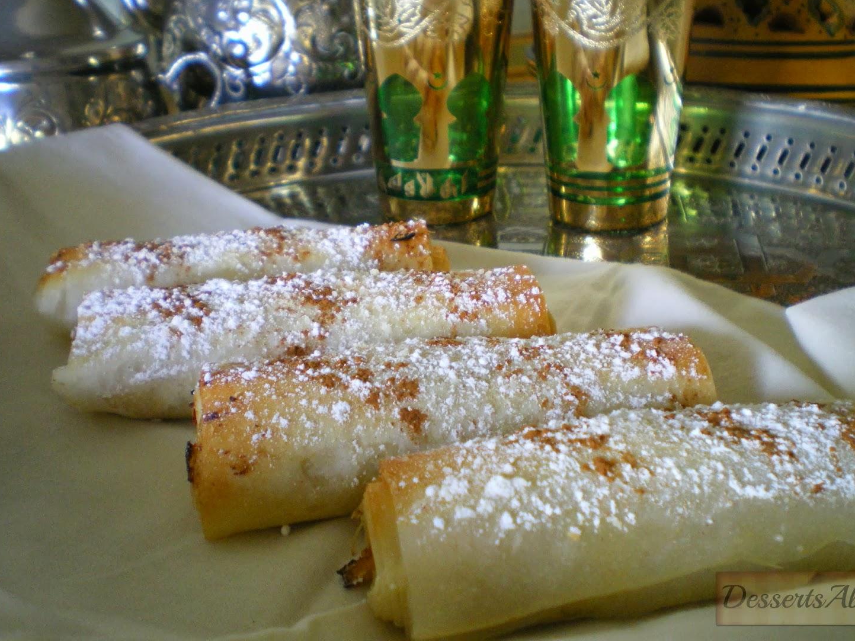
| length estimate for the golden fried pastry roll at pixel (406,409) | 103 millimeters |
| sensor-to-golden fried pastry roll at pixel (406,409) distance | 256 millimeters |
